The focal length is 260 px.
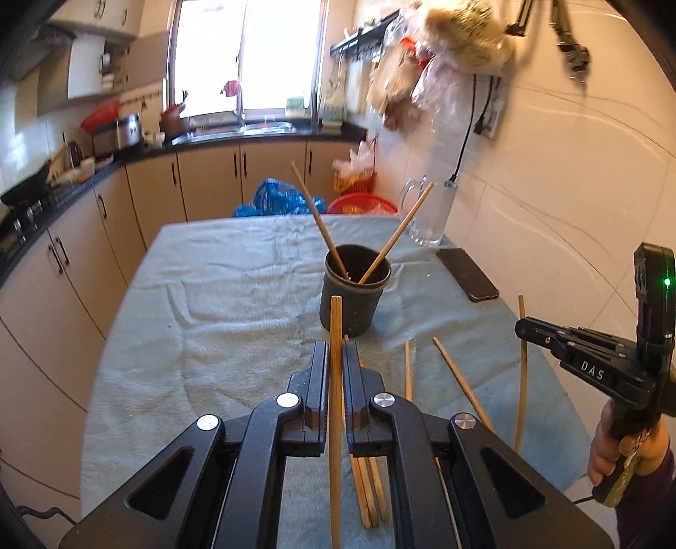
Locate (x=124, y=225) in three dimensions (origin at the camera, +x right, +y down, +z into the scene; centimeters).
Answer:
(-121.6, -32.1, 110.5)

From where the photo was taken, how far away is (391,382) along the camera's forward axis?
11.84 inches

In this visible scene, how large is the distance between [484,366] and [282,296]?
33.0cm

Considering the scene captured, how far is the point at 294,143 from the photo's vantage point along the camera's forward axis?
4.190 feet

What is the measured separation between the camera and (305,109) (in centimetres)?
161.3

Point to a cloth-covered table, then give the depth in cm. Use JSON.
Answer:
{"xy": [211, 296], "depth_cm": 37.8}

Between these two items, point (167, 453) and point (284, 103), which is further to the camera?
point (284, 103)

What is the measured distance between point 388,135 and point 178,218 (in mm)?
1280

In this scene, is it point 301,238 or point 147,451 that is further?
point 301,238

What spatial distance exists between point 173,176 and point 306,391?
156.1 cm

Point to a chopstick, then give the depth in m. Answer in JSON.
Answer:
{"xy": [336, 321], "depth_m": 0.132}

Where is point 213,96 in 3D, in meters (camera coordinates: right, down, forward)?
(-0.909, -1.368, 1.403)

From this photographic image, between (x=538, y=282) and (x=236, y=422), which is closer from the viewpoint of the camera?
(x=236, y=422)

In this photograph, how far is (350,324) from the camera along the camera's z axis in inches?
13.12

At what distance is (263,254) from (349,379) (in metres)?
0.421

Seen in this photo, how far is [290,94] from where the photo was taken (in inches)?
61.31

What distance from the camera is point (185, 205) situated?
51.65 inches

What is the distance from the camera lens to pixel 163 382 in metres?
0.250

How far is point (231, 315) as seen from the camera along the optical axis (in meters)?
0.354
